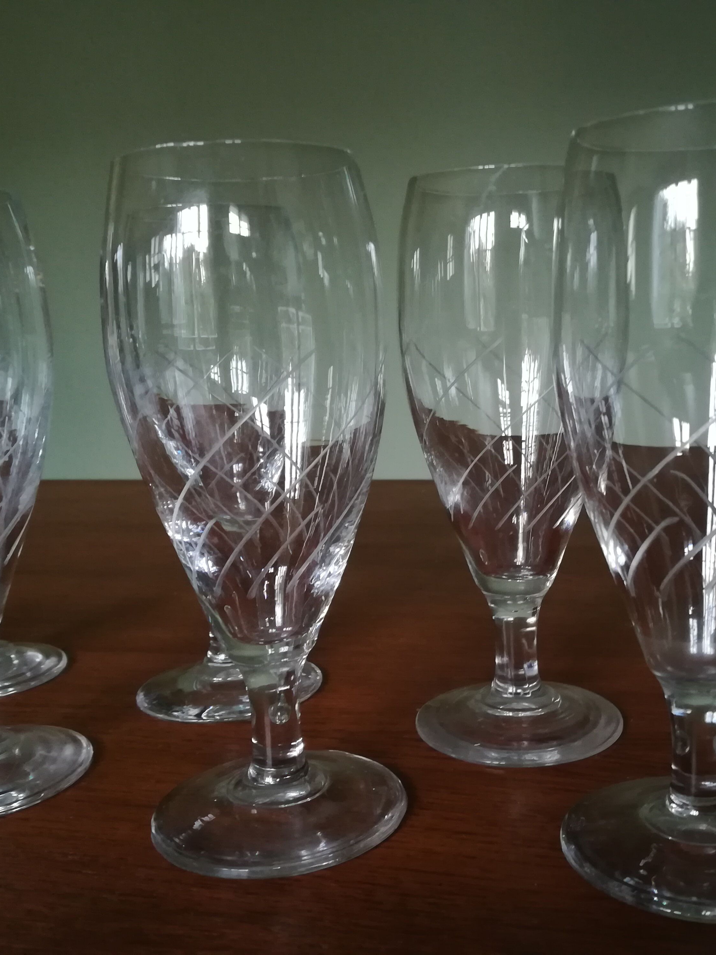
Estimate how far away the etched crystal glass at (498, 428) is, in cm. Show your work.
Edges: (461, 171), (525, 768)
True span ≈ 18.7 cm
Span in pixels = √((525 - 461)² + (768 - 171)²) = 600 px
Focal length ≈ 960 px
Depth = focal length × true span / span in pixels = 960 × 18.7 / 600 = 29.9 cm
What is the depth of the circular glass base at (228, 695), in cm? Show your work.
Edges: (138, 689), (318, 689)
True span ≈ 6.6 cm
Span in pixels = 318 - 138 = 180 px
Depth = focal length × true span / span in pixels = 960 × 6.6 / 180 = 35.2 cm
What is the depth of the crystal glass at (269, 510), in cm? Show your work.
Edges: (232, 139), (274, 876)
True span ≈ 19.0 cm
Span in pixels = √((274 - 232)² + (876 - 139)²) = 738 px
Depth = focal length × true span / span in pixels = 960 × 19.0 / 738 = 24.7 cm
